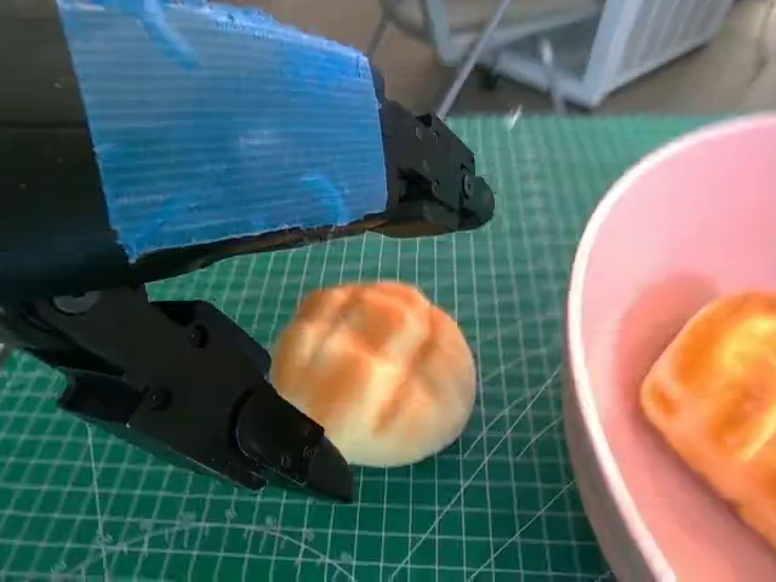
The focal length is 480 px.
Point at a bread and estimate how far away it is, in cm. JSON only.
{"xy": [370, 360], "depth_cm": 16.0}
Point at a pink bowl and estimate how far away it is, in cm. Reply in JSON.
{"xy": [680, 235], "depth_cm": 16.3}
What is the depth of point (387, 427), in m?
0.156
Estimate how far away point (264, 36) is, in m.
0.064
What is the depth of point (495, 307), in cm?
22.7
